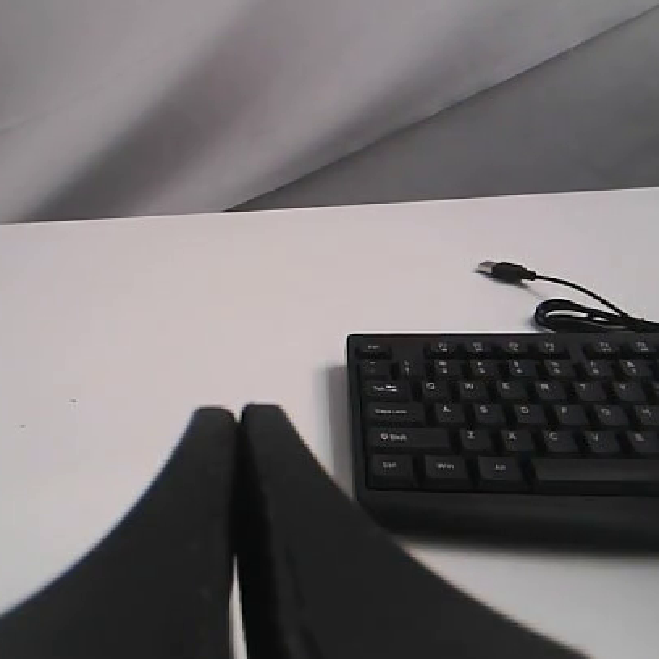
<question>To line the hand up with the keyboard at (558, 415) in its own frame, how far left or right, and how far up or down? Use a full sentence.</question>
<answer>Move the gripper 152 mm to the right and 119 mm down.</answer>
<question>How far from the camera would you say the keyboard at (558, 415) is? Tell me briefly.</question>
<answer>That's 377 mm.</answer>
